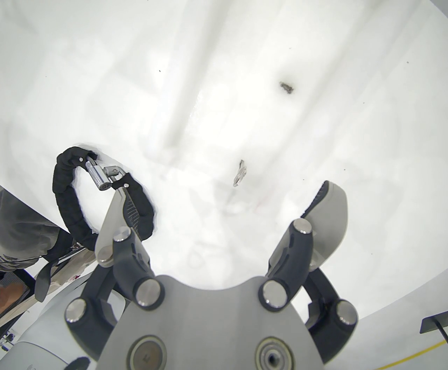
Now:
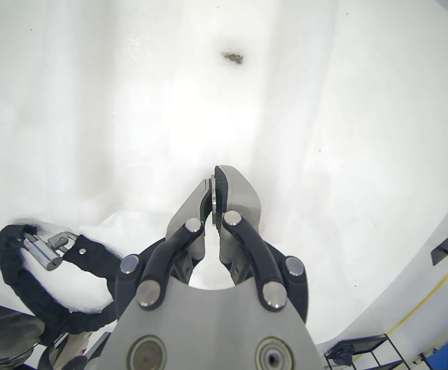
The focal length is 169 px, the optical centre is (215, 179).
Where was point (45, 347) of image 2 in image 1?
[47, 261]
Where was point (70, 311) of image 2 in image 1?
[93, 232]
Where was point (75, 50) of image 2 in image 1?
[178, 31]
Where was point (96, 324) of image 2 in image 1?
hidden
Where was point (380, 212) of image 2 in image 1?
[377, 245]
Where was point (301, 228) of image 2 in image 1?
hidden
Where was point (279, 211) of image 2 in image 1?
[289, 210]
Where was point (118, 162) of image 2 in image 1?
[178, 126]
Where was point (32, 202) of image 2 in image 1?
[101, 135]
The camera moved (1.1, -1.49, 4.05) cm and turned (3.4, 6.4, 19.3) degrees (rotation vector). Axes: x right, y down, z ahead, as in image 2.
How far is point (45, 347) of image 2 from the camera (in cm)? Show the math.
Match in image 1: (47, 261)
Lens distortion: too large to triangulate
Depth: about 51.2 cm
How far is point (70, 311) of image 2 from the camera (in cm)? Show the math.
Match in image 1: (93, 232)
Lens distortion: too large to triangulate
Depth: about 27.7 cm
